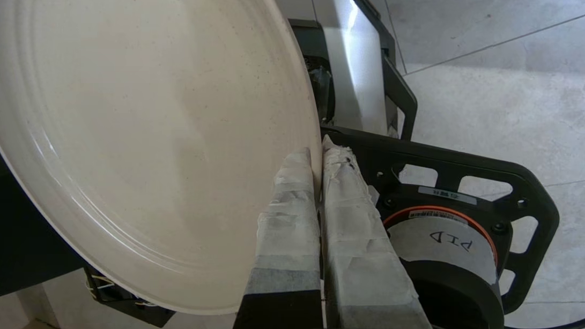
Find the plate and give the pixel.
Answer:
(131, 130)

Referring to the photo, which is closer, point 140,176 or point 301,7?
point 140,176

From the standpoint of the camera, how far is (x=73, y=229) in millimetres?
209

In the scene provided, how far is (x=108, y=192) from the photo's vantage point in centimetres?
21.3

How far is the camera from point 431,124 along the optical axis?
806 millimetres

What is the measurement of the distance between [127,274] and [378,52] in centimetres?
49.5

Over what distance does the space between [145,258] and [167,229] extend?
24mm

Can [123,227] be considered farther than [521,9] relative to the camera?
No

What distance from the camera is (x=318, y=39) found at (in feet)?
1.88

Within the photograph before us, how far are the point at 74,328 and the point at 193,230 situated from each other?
8.342ft

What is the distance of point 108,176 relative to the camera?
8.29 inches

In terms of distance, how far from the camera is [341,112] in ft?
2.02

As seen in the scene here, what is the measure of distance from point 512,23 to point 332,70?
0.38 m

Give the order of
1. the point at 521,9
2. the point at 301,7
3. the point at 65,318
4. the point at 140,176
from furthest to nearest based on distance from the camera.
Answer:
the point at 65,318
the point at 521,9
the point at 301,7
the point at 140,176

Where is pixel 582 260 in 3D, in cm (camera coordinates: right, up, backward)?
(68.4, -22.7, -80.8)

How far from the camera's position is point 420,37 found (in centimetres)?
74.0

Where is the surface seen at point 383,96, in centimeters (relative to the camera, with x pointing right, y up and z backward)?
(15.3, 11.5, -58.9)

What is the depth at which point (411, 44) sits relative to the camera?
2.468 feet
